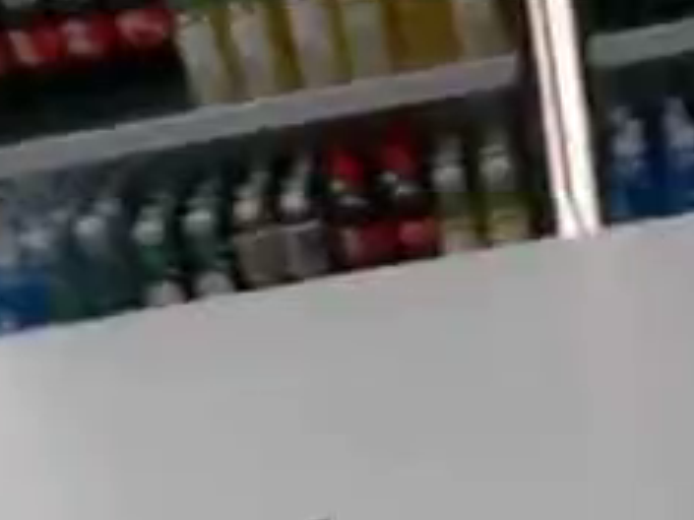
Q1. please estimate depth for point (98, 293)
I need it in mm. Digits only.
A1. 1483

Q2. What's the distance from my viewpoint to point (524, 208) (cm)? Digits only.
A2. 137.9

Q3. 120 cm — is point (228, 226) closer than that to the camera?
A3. nope

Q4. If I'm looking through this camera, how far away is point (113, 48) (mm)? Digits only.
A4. 1356

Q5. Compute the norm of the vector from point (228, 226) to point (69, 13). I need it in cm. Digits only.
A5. 34.1

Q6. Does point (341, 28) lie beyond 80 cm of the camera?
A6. yep

